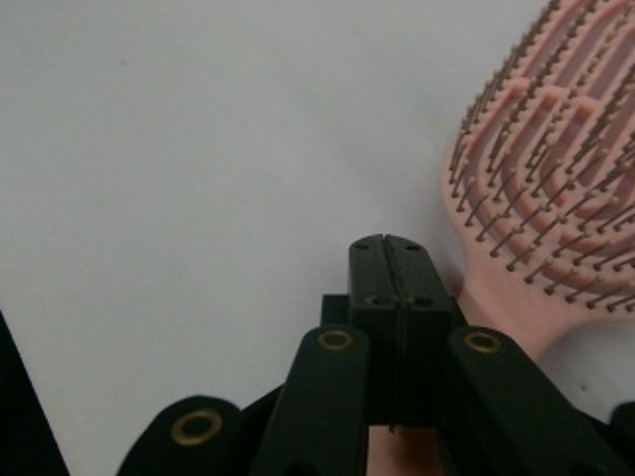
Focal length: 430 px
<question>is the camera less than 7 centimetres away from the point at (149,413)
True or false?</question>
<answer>False.</answer>
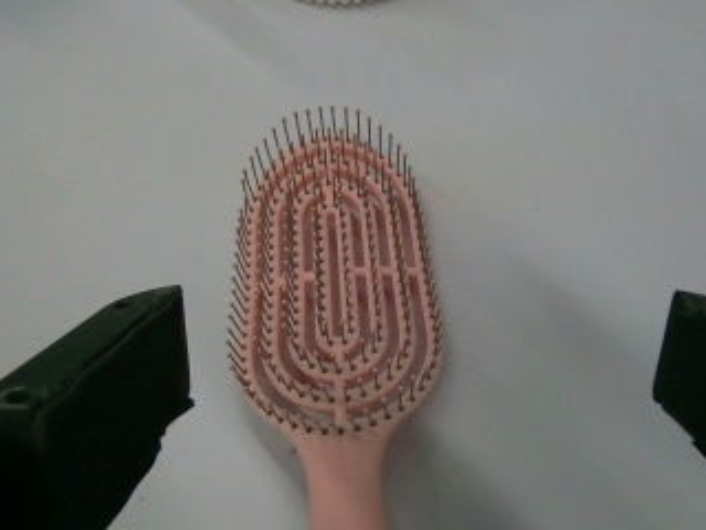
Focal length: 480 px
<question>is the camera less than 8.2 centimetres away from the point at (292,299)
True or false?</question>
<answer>False.</answer>
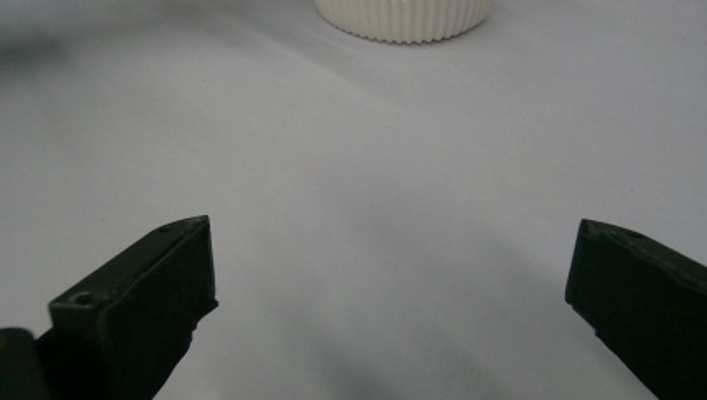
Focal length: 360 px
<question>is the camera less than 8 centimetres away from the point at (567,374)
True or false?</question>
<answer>False.</answer>
